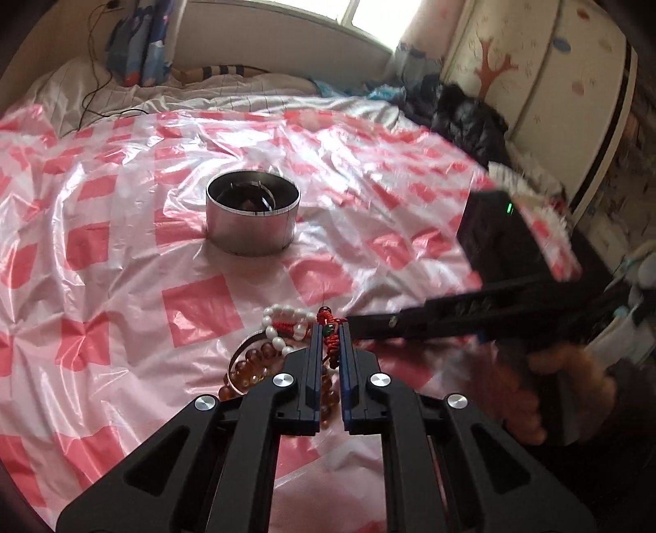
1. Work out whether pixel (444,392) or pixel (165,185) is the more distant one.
pixel (165,185)
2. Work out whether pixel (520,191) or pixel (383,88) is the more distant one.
pixel (383,88)
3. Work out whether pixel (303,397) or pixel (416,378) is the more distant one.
pixel (416,378)
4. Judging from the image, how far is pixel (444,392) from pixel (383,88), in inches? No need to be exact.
53
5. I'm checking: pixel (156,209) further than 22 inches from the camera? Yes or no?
No
